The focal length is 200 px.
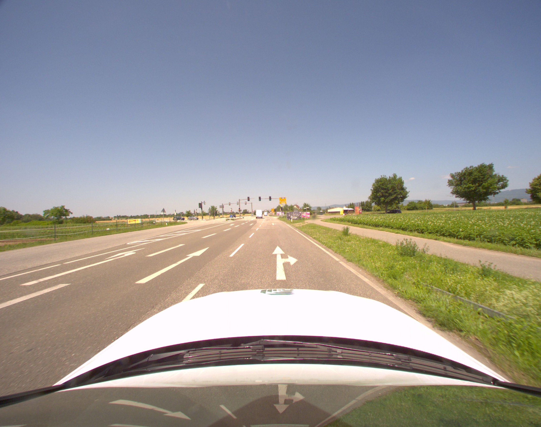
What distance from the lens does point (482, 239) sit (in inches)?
407

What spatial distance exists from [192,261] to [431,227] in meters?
14.8

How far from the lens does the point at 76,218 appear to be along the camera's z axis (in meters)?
70.0

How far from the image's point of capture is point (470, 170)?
54.0 metres

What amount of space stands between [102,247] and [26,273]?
503 cm

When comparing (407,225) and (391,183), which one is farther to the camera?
(391,183)

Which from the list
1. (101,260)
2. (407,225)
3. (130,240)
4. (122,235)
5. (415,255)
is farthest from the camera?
(122,235)

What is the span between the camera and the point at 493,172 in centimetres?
5222

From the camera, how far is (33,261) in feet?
24.1

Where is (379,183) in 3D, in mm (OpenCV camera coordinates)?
(29149, -7924, 55857)

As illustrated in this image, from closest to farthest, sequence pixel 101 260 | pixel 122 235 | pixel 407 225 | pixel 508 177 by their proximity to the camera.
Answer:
pixel 101 260 < pixel 407 225 < pixel 122 235 < pixel 508 177

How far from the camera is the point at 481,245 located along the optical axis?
8.62 metres

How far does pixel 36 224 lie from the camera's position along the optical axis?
7340 centimetres

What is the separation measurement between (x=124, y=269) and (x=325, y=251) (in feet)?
21.8

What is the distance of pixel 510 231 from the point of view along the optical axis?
9.23 metres

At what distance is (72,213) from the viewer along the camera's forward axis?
7649 cm

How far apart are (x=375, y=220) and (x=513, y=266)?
57.5 ft

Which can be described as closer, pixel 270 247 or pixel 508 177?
pixel 270 247

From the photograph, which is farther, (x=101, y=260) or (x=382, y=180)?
(x=382, y=180)

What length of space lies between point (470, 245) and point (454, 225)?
4925 millimetres

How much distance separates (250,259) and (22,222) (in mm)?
120227

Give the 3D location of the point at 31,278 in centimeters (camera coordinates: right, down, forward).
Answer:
(-607, 164, 507)

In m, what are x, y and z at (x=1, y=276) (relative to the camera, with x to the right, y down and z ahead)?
(-7.14, 1.67, 5.31)
